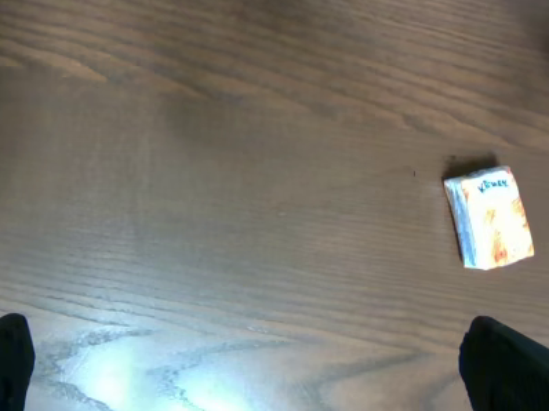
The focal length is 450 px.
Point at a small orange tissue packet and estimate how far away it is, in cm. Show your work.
Position in the image: (483, 191)
Endpoints: (477, 171), (501, 265)
Size in the image = √((501 − 477)² + (265 − 171)²) = 97 px
Real size ≈ 7.5 cm
Distance from the camera = focal length × real size / size in the image = 450 × 7.5 / 97 = 34.8 cm
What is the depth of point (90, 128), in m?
0.337
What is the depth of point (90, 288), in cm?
33.1
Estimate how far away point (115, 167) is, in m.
0.338
